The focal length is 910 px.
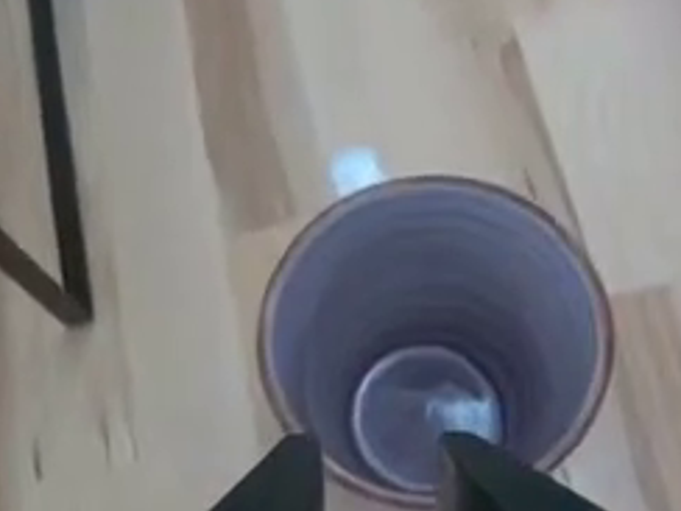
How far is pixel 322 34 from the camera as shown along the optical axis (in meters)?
0.385

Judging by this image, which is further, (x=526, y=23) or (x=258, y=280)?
(x=526, y=23)

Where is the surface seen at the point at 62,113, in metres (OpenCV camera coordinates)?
(-0.117, -0.060, 0.379)

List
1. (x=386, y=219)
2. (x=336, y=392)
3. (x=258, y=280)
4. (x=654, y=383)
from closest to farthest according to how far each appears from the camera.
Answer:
(x=386, y=219)
(x=336, y=392)
(x=654, y=383)
(x=258, y=280)

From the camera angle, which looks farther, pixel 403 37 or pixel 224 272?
pixel 403 37

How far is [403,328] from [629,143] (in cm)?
12.3

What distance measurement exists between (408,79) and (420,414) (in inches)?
5.48

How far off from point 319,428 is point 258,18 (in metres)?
0.218

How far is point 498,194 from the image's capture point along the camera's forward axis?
235 millimetres

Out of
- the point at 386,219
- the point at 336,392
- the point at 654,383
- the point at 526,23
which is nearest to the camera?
the point at 386,219

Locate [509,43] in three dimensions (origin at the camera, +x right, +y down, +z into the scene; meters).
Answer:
(0.068, -0.085, 0.376)

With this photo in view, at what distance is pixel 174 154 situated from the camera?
367mm

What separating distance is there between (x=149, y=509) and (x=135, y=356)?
5.8 centimetres

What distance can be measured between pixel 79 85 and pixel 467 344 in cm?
20.2

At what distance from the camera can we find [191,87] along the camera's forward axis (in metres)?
0.379

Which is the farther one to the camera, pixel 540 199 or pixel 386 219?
pixel 540 199

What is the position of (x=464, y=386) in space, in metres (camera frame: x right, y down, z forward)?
(0.042, 0.045, 0.313)

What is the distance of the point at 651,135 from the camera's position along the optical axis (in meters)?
0.354

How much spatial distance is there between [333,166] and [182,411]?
112mm

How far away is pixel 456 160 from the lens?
1.170 ft

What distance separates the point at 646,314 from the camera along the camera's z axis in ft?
1.072

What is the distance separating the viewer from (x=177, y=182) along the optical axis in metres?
0.362

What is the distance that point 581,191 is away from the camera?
0.347 meters
